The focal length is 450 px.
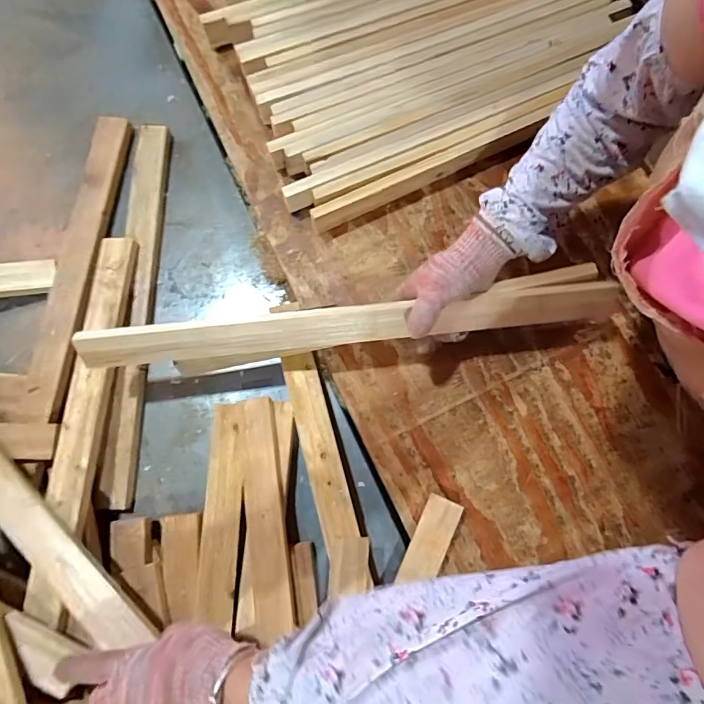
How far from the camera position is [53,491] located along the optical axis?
0.52 metres

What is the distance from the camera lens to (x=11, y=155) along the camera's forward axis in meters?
0.69

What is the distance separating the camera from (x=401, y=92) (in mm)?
587

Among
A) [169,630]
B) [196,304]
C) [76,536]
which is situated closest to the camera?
[169,630]

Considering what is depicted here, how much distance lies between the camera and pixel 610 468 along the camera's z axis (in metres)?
0.52

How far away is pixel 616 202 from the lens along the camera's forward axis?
58.1cm

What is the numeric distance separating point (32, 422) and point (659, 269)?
0.64 m

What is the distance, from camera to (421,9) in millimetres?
605

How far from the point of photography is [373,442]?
0.54 metres

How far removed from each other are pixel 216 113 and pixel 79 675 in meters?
0.65

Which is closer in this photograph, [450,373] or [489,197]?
[489,197]

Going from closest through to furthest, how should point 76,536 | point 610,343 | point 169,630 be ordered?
point 169,630 < point 76,536 < point 610,343

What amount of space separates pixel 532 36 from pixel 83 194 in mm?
619

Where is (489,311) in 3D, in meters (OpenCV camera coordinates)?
(0.153, -0.044, 0.492)

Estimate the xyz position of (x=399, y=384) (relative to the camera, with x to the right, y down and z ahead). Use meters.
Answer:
(0.061, 0.040, 0.556)

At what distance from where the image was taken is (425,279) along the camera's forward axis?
0.48m

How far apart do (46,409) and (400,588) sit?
1.497 ft

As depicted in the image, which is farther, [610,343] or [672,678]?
[610,343]

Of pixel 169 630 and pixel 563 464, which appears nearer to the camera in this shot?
pixel 169 630

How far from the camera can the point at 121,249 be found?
59.2cm

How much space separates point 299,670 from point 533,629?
176mm

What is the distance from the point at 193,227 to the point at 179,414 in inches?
9.89

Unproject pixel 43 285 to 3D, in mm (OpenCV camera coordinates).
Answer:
(-383, -82, 601)
